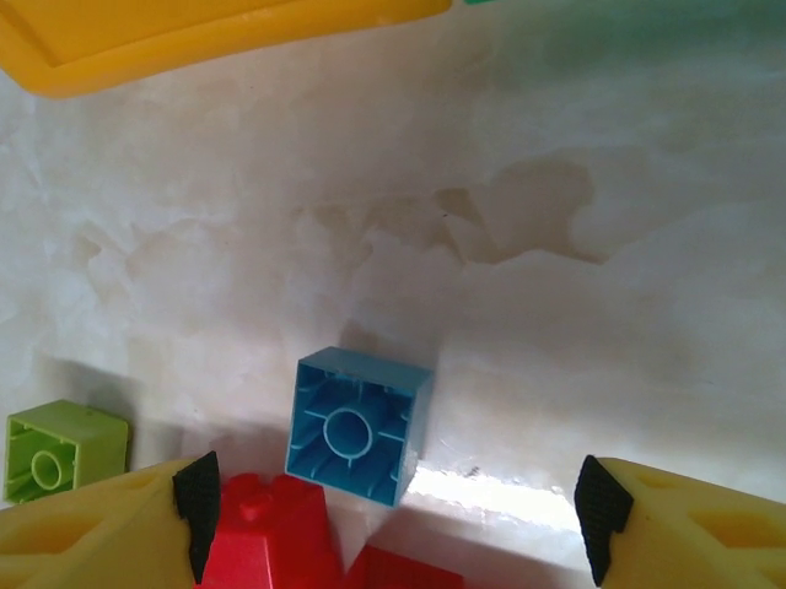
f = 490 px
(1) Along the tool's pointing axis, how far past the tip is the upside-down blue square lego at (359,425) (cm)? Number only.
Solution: 3.4
